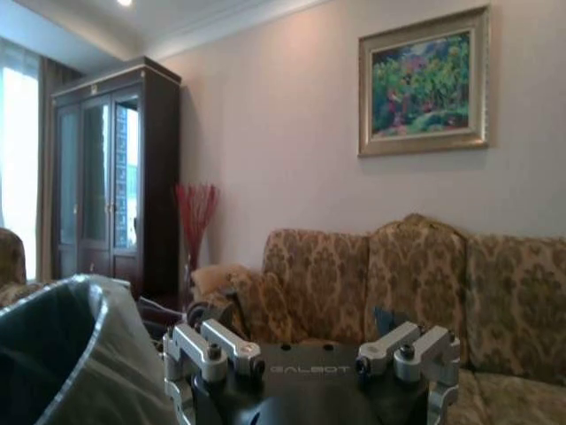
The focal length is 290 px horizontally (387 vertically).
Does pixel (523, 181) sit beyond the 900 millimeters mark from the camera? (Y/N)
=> Y
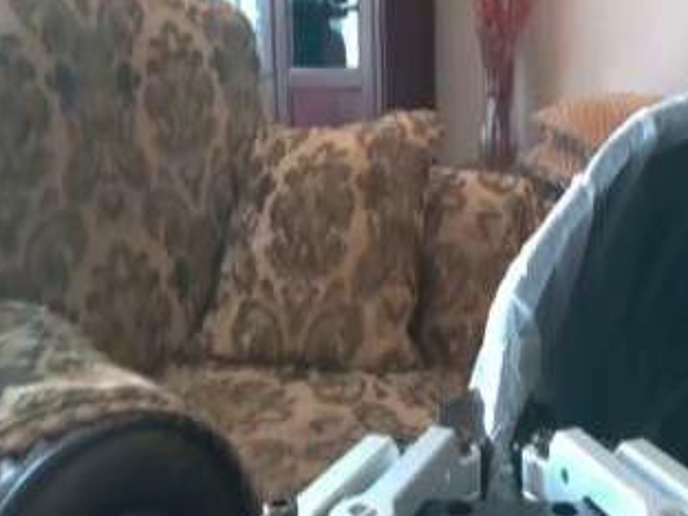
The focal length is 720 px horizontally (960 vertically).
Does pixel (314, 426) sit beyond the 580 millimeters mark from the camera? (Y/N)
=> Y
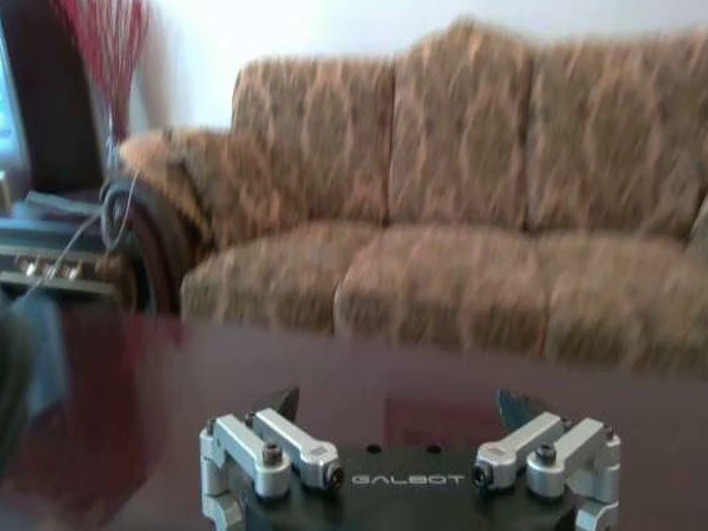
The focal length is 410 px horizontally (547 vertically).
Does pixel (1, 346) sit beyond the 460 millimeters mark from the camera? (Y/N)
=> N
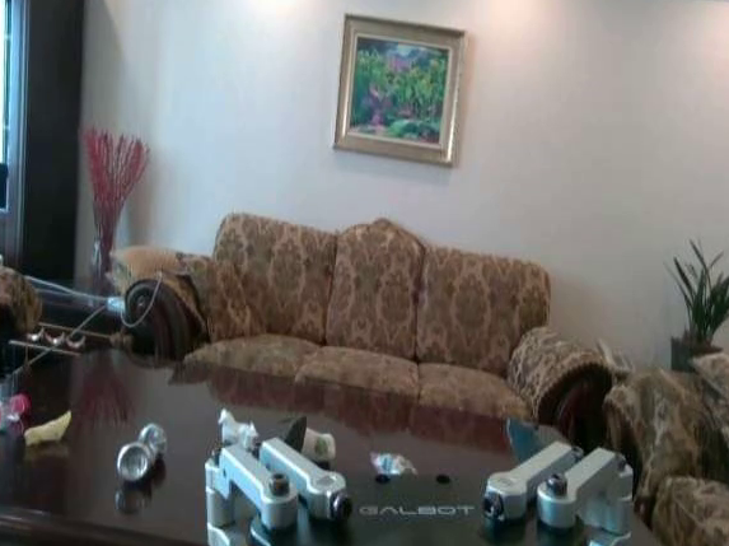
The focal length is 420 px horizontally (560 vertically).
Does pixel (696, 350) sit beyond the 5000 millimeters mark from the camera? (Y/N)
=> N
